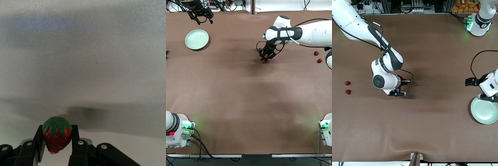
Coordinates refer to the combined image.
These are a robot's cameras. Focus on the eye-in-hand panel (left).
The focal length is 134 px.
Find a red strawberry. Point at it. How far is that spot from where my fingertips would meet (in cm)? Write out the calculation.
Where the fingertips would meet: at (58, 132), depth ≈ 16.4 cm
Red strawberry: at (57, 137), depth ≈ 13.3 cm
Forward = object depth - fingertip depth = 13.3 - 16.4 = -3.1 cm
Right of the fingertips ≈ 0.1 cm
Down from the fingertips ≈ -0.6 cm
Total distance = sqrt(forward^2 + right^2 + down^2) = sqrt((-3.1)^2 + 0.1^2 + (-0.6)^2) = 3.2 cm
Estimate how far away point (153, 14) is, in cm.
9.7
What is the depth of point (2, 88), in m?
0.177
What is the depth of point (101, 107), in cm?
14.6
